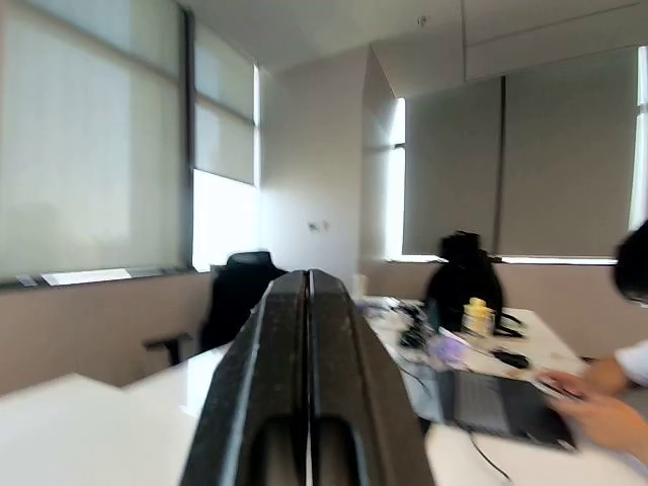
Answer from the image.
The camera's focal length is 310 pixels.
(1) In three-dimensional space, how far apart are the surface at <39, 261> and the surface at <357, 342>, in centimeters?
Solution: 183.2
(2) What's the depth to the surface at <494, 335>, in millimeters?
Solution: 1238
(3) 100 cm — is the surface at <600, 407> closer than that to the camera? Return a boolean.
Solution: True
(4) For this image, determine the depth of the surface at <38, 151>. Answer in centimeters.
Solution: 136.9
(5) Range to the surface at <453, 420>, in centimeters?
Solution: 67.5
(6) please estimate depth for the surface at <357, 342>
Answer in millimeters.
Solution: 66
